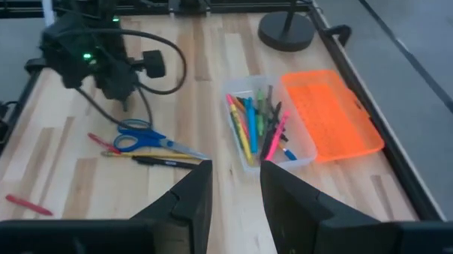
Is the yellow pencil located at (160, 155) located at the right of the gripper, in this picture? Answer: No
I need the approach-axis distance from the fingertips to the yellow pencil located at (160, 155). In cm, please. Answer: The yellow pencil located at (160, 155): 30.7 cm.
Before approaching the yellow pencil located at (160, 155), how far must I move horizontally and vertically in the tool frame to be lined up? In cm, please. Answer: Shift 10.9 cm to the left and 14.8 cm down.
